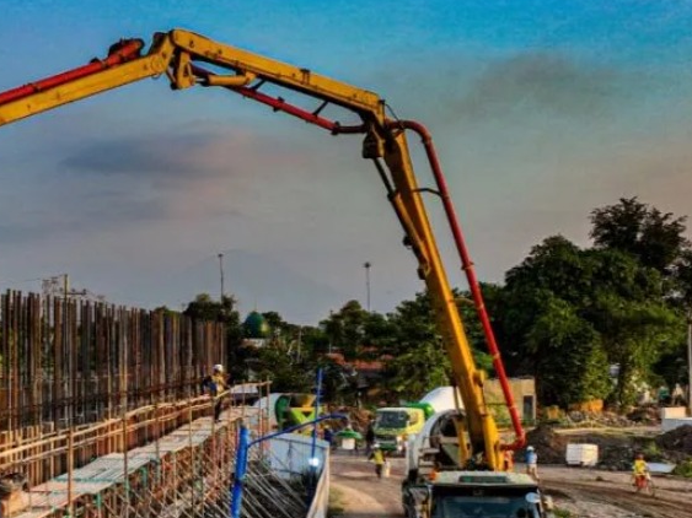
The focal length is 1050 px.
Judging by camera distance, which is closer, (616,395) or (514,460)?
(514,460)

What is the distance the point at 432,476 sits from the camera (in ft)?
78.3

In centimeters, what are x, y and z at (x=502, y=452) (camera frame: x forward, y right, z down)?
(2401, 357, 445)

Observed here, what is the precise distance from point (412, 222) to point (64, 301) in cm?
770

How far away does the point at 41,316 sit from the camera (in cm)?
1887

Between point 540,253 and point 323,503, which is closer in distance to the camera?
point 323,503

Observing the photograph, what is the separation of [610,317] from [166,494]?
5376 cm

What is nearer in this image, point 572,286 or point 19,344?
point 19,344

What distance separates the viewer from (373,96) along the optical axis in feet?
72.6

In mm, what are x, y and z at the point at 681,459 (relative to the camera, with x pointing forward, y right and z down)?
(46504, 14753, 8889)

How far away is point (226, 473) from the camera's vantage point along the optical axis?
82.6 feet

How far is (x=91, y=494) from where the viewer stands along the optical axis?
1393 centimetres

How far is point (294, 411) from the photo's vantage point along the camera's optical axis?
2750cm

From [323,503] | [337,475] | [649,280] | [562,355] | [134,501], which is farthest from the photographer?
[649,280]

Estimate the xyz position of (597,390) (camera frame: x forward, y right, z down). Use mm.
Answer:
(66104, 15694, 8315)

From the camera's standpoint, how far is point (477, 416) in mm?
23764

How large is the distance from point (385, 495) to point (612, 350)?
36.0 m

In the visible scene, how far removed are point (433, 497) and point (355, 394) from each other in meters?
43.8

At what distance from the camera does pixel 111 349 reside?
22491 millimetres

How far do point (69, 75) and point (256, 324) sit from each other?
145 ft

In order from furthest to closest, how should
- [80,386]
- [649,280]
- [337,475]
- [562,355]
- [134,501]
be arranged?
[649,280], [562,355], [337,475], [80,386], [134,501]

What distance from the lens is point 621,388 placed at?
69.1 metres

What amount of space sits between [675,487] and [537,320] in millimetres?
29954
